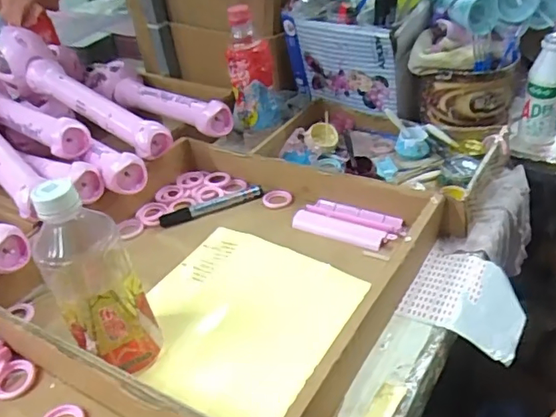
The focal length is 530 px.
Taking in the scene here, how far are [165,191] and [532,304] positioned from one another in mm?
658

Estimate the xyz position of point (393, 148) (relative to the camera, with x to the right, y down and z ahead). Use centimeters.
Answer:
(16.6, -8.6, 75.9)

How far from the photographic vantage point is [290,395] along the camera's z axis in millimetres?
464

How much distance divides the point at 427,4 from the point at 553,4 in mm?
177

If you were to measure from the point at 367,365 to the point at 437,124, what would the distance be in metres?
0.395

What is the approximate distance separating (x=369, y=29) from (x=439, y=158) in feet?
0.635

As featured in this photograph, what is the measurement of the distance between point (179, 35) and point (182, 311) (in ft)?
1.746

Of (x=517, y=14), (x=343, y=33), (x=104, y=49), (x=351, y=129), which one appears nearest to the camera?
(x=517, y=14)

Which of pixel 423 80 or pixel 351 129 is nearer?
pixel 423 80

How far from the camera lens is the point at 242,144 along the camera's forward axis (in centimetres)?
82.3

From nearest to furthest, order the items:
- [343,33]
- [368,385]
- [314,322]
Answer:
[368,385], [314,322], [343,33]

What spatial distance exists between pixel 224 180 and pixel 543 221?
1.851ft

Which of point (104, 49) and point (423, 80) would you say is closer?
point (423, 80)

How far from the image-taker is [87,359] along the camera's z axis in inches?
17.01

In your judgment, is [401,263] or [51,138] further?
[51,138]

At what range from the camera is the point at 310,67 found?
2.591ft

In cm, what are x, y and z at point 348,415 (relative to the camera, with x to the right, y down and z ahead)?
(5.8, 16.9, 43.0)

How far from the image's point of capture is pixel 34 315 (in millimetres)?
557

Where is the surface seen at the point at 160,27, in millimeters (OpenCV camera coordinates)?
(-186, -288, 852)

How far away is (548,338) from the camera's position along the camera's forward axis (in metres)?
0.929

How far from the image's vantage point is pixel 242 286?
0.549 m

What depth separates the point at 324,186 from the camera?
0.654 m

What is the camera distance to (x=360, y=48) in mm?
716
